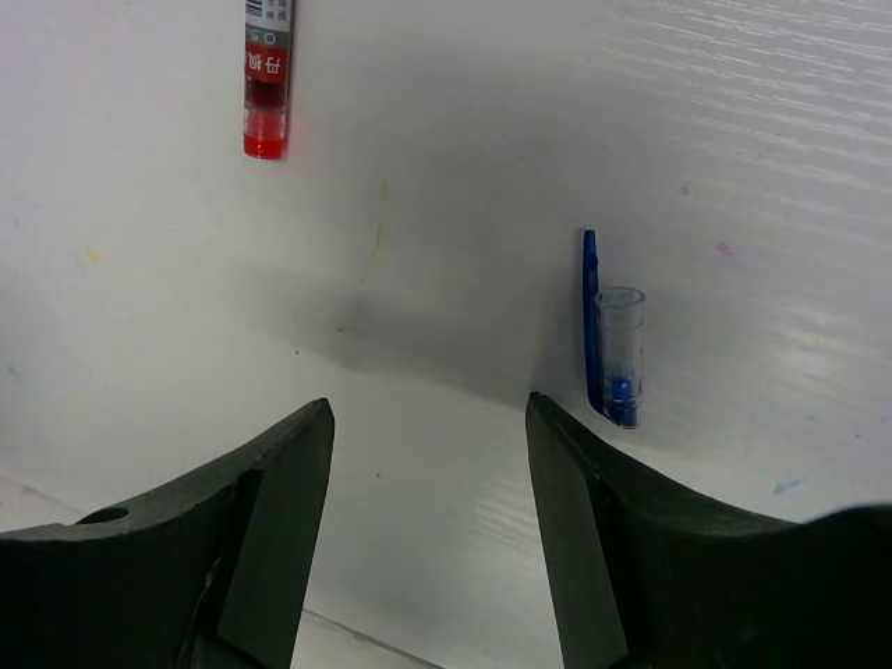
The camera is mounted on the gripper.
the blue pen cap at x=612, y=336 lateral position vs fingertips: 1.7 inches to the right
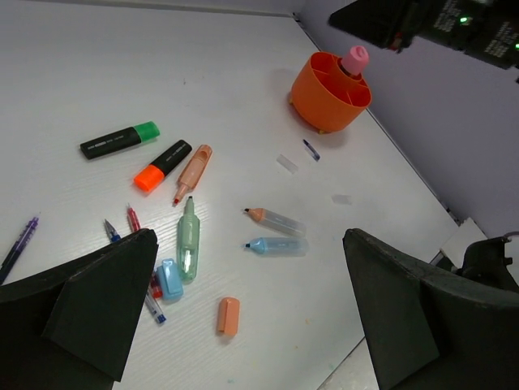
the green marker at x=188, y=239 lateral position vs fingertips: 3.3 inches to the left
